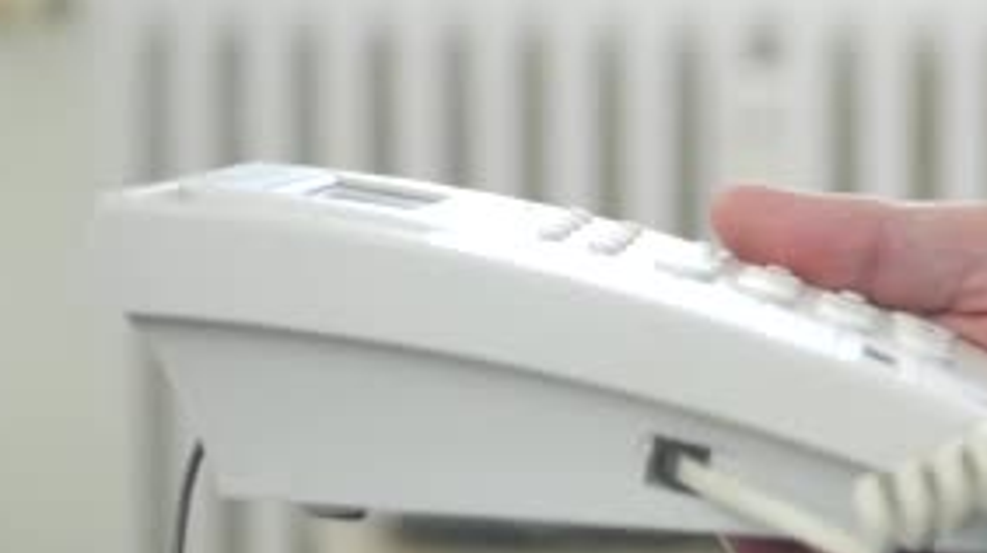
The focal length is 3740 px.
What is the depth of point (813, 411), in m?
0.79
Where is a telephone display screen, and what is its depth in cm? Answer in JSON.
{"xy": [376, 194], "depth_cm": 84.7}
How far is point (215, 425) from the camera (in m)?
0.82
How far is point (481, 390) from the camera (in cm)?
81.3
